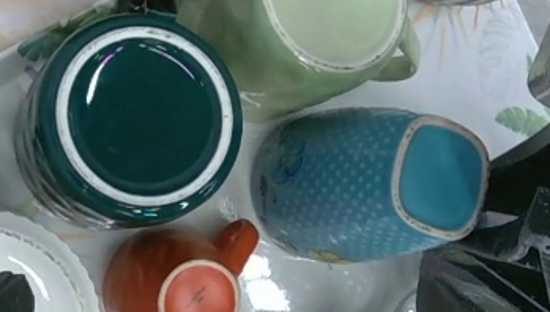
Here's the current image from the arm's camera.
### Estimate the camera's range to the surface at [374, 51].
The surface at [374, 51] is at a depth of 30 centimeters.

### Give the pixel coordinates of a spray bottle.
This image doesn't seem to have a spray bottle in it.

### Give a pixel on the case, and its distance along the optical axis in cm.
I can't spot any case.

